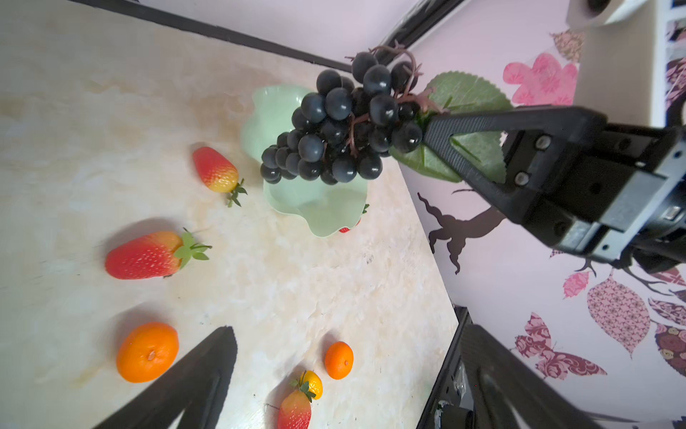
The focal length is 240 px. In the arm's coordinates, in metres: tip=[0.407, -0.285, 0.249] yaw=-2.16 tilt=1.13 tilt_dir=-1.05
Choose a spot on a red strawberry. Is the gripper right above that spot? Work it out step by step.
Red strawberry: at (294, 412)
Going straight down, the gripper lands at: (187, 339)
Gap right in the picture ≈ 0.121 m
Gap up in the picture ≈ -0.069 m
Picture right, in the arm's axes = (cos(yaw), sin(yaw)) = (cos(-2.16), sin(-2.16)) = (-0.556, -0.831)
Picture up, in the arm's axes = (-sin(yaw), cos(yaw)) = (0.831, -0.556)
Move = gap right × picture right + gap up × picture up = 0.121 × (-0.556, -0.831) + (-0.069) × (0.831, -0.556) = (-0.125, -0.062) m
Target = tip + move = (0.407, -0.285) + (-0.125, -0.062) = (0.282, -0.347) m
Length of the move = √((-0.125)² + (-0.062)²) = 0.140 m
Lined up (within 0.02 m)? 0.140 ≥ 0.02, so no
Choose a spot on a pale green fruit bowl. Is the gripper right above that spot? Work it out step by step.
Pale green fruit bowl: at (329, 206)
Going straight down, the gripper lands at: (187, 339)
Gap right in the picture ≈ 0.163 m
Gap up in the picture ≈ 0.188 m
Picture right, in the arm's axes = (cos(yaw), sin(yaw)) = (cos(-2.16), sin(-2.16)) = (-0.556, -0.831)
Picture up, in the arm's axes = (-sin(yaw), cos(yaw)) = (0.831, -0.556)
Move = gap right × picture right + gap up × picture up = 0.163 × (-0.556, -0.831) + 0.188 × (0.831, -0.556) = (0.066, -0.240) m
Target = tip + move = (0.407, -0.285) + (0.066, -0.240) = (0.473, -0.525) m
Length of the move = √(0.066² + (-0.240)²) = 0.249 m
Lined up (within 0.02 m)? 0.249 ≥ 0.02, so no
